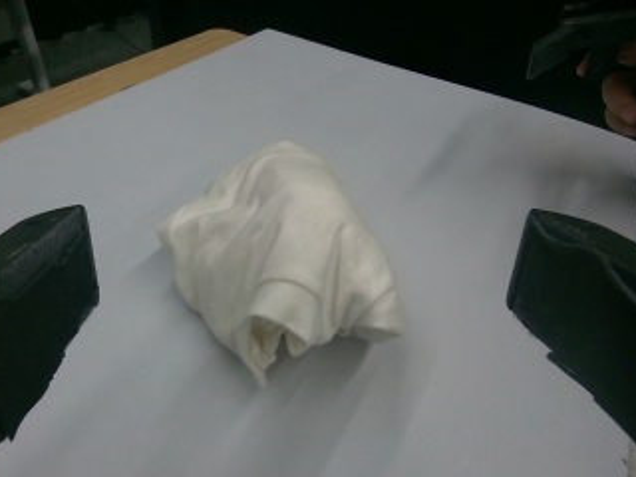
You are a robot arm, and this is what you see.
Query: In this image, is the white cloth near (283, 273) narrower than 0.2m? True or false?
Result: True.
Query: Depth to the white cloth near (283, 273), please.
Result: Roughly 0.196m.
